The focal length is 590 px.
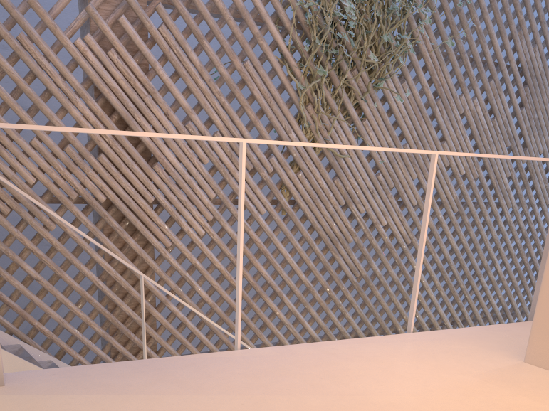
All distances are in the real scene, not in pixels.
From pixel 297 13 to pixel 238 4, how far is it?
0.32 meters

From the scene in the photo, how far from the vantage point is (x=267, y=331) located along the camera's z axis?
4.83 m

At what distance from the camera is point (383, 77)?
3438mm

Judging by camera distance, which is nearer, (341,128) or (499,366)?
(499,366)

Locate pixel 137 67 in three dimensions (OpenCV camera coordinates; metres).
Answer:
(-0.56, -0.53, 2.73)

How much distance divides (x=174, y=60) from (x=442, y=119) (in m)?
1.68

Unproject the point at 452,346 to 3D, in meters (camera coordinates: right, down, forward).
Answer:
(0.49, 0.37, 1.59)

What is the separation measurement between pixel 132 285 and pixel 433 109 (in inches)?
78.6

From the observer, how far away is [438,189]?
383 cm

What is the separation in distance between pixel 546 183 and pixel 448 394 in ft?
11.8

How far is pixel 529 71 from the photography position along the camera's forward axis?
4.18 meters

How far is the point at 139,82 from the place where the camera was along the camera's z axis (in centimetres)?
281

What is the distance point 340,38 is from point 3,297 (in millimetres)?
2046

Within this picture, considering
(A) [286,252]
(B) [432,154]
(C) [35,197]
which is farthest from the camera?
(A) [286,252]

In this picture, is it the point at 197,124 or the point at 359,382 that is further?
the point at 197,124

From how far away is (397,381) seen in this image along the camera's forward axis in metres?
1.26

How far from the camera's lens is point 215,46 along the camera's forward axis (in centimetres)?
453

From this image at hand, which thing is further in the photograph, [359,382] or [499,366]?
[499,366]

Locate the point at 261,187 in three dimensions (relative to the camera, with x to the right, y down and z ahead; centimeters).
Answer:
(-7, -8, 317)

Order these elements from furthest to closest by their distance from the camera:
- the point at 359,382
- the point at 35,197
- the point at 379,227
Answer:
the point at 379,227 → the point at 35,197 → the point at 359,382

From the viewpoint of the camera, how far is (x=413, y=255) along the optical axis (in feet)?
12.6

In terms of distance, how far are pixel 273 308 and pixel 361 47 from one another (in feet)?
4.33

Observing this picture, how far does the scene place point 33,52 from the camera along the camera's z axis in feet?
8.19
